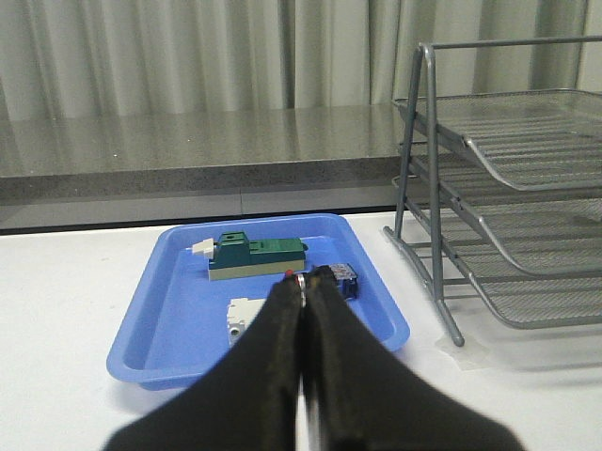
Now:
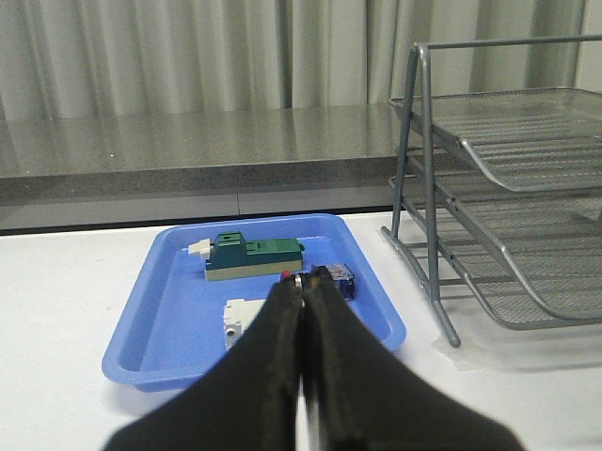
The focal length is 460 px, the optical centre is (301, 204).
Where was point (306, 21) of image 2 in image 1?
[308, 21]
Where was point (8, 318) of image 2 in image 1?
[12, 316]
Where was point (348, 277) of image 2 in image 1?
[351, 277]
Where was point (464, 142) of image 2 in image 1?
[469, 141]
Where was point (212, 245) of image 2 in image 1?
[215, 245]
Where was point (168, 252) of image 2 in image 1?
[172, 251]
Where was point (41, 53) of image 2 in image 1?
[45, 53]
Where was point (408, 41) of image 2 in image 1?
[411, 42]
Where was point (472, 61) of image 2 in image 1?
[475, 62]
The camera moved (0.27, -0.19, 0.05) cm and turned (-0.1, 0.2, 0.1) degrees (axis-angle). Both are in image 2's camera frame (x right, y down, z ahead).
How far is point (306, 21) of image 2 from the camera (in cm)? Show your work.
Same point in image 1: (308, 21)
Lens distortion: small
With the camera's turn undone = (308, 21) rotated by (0.1, -0.2, -0.1) degrees = (306, 20)
Parallax in y = 20 - 21 = -1 px, too small to triangulate
Estimated depth ≈ 123.9 cm
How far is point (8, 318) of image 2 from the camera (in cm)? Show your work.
Same point in image 1: (12, 316)
Lens distortion: small
With the camera's turn undone = (12, 316) rotated by (0.1, -0.2, -0.1) degrees = (10, 316)
Parallax in x = 10 - 8 = 2 px, too small to triangulate
Estimated depth ≈ 51.8 cm
